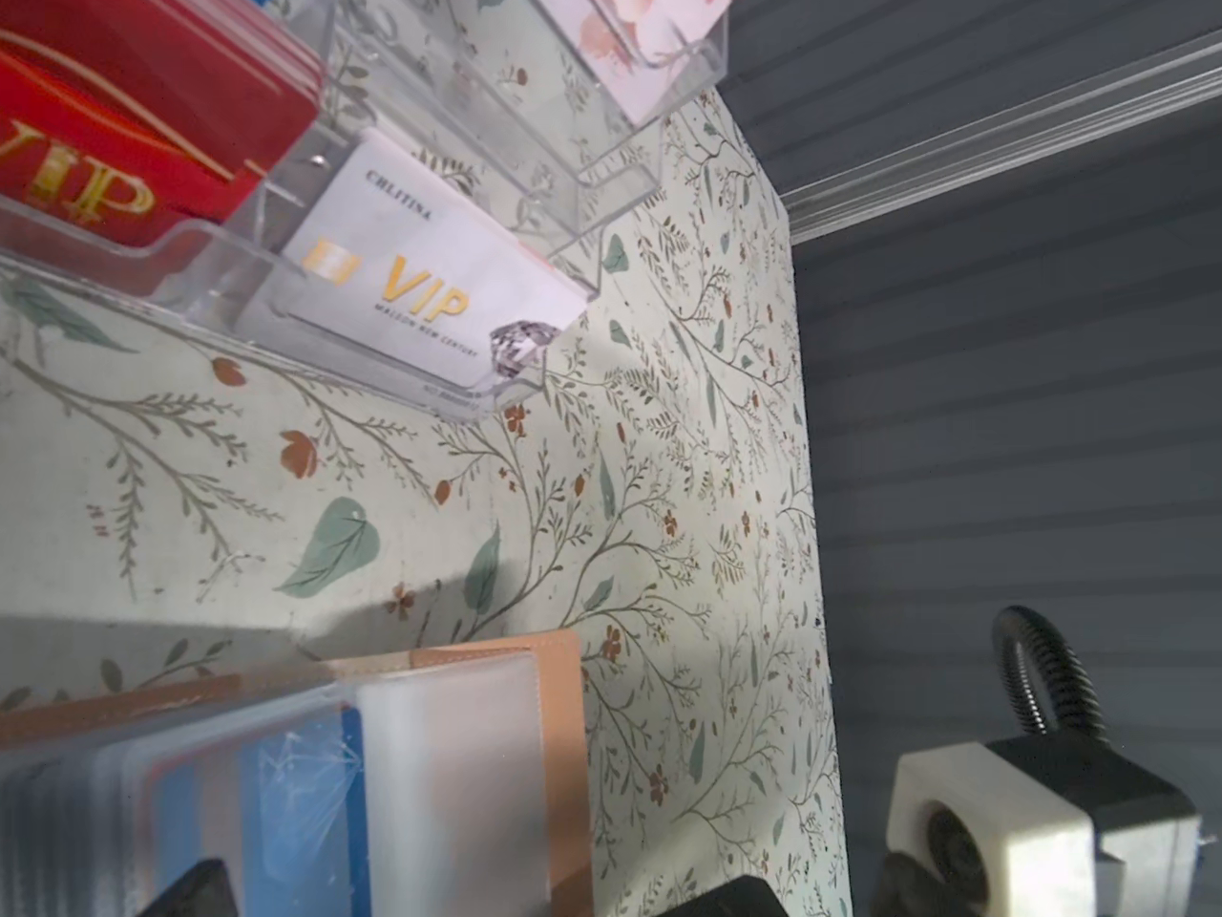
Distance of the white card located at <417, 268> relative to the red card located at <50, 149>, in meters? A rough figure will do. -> 0.07 meters
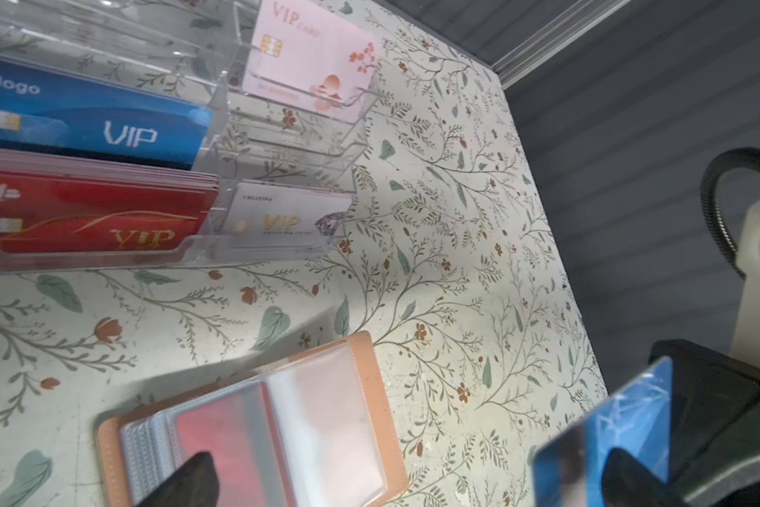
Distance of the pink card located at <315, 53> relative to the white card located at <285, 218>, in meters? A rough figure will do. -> 0.10 meters
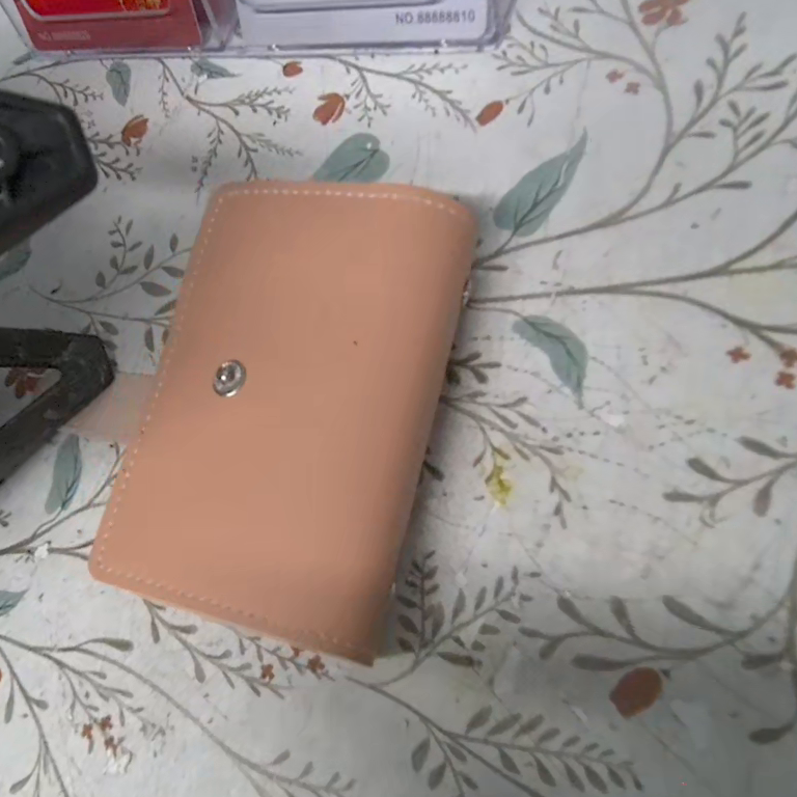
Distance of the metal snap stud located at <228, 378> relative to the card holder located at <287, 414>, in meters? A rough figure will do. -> 0.02 meters
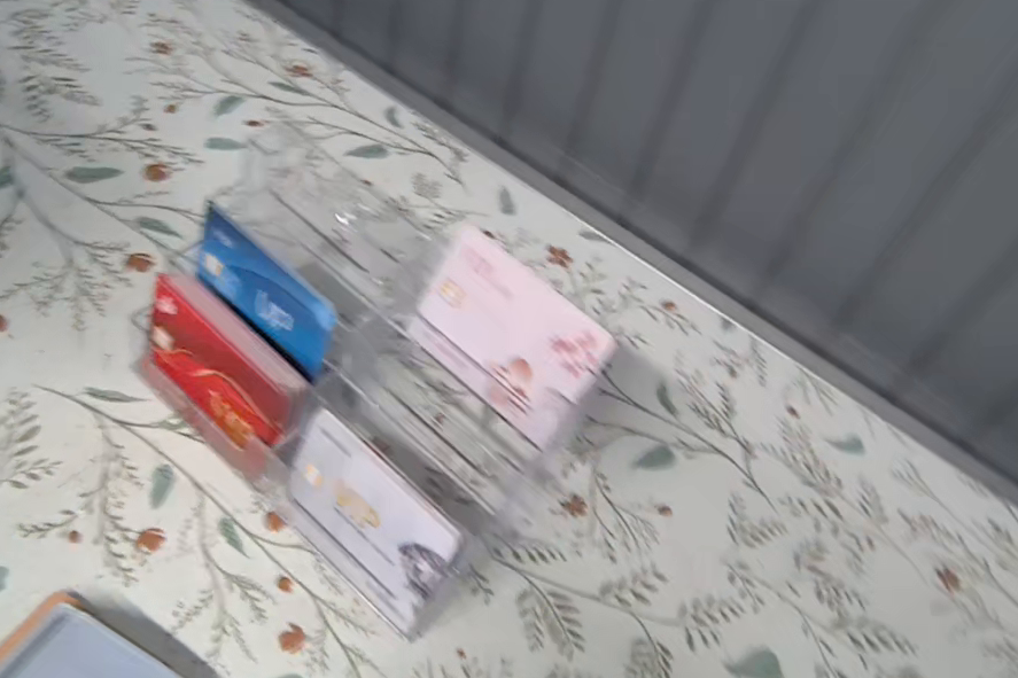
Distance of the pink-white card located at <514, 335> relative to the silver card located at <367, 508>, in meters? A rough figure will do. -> 0.10 meters
